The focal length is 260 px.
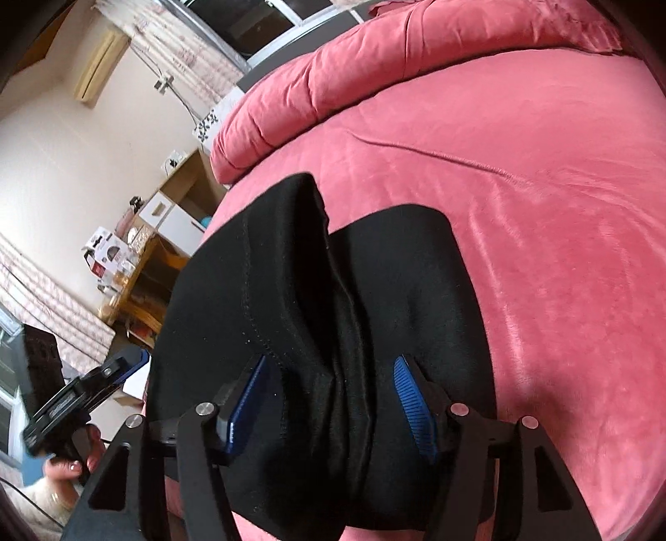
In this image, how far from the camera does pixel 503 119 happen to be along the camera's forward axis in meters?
0.193

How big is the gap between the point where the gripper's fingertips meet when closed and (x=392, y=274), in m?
0.058

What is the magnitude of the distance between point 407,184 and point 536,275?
0.151m

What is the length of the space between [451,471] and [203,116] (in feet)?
7.547

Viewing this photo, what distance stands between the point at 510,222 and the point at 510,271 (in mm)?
41

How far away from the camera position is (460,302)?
0.117m

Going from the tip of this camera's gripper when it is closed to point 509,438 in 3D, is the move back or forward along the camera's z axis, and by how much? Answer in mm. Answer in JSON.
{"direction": "back", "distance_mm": 73}

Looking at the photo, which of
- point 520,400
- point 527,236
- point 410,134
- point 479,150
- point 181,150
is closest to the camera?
point 520,400

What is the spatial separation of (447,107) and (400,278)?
0.310 m

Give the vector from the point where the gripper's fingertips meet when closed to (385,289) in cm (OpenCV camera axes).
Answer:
(2.9, -3.7, 1.3)

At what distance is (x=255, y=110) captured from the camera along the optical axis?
21.25 inches

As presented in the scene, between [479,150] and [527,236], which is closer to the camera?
[527,236]

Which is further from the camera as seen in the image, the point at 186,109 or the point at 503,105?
the point at 186,109

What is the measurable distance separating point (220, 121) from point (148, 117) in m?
0.806

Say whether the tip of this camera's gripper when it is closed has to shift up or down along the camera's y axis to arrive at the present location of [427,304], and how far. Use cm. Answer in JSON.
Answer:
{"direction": "up", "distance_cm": 3.0}

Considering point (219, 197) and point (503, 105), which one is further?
point (219, 197)

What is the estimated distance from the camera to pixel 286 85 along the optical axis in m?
0.492

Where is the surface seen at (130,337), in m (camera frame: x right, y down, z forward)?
(-1.228, 0.281, 1.191)

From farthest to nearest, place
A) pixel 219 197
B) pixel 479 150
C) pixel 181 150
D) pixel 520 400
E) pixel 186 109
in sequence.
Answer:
pixel 219 197
pixel 181 150
pixel 186 109
pixel 479 150
pixel 520 400

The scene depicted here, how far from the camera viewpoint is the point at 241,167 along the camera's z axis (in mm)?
686

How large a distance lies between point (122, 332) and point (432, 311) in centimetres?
171.0

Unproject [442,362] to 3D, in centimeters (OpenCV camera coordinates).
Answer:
(5.0, 3.3, 10.7)

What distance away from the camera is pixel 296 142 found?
56.6 centimetres

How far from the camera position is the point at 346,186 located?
0.288 metres

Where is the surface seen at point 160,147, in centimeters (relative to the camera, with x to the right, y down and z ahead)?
(-154.5, -129.6, 165.4)

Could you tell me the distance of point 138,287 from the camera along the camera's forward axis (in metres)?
1.298

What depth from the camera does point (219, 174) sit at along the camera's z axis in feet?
2.294
